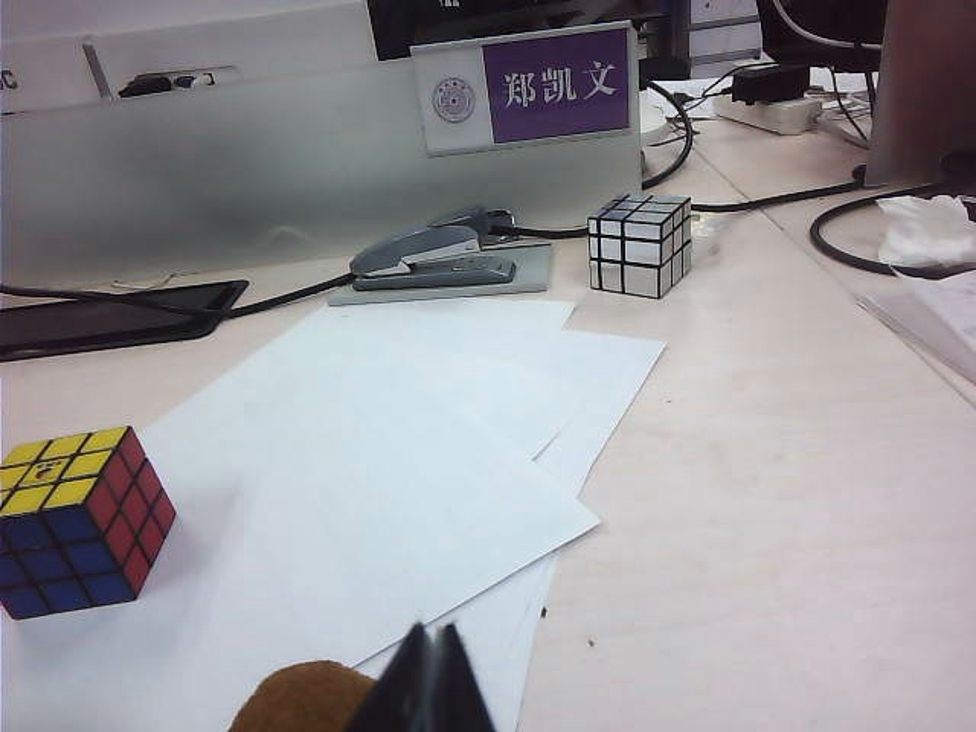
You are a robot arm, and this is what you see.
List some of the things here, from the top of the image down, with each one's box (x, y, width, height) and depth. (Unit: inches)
purple white name plate: [412, 23, 225, 131], 23.1 in
black power adapter: [730, 66, 80, 39], 32.4 in
white power strip: [712, 96, 110, 40], 32.1 in
black cable: [691, 165, 174, 49], 25.3 in
black cable: [808, 183, 163, 96], 21.3 in
colorful rubik's cube: [589, 194, 103, 105], 19.3 in
crumpled white tissue: [877, 195, 99, 72], 19.7 in
gray stapler: [351, 207, 164, 83], 21.8 in
black cable: [0, 273, 355, 47], 24.0 in
black smartphone: [0, 281, 249, 80], 23.1 in
white paper sheet: [5, 313, 590, 417], 13.8 in
colorful rubik's cube: [0, 427, 175, 192], 11.4 in
brown fuzzy object: [229, 660, 145, 72], 8.1 in

